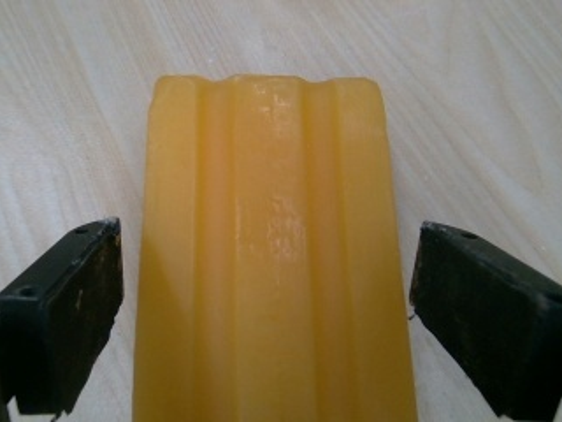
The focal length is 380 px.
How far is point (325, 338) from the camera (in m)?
0.099
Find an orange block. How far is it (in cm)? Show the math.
Pixel: (273, 331)
Endpoints: (143, 248), (397, 248)
Apparent span = 397 - 143 = 254 px
Real span: about 7.0 cm
Distance = focal length * real span / apparent span = 380 * 7.0 / 254 = 10.5 cm
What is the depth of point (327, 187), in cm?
10.8
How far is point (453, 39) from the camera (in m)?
0.154
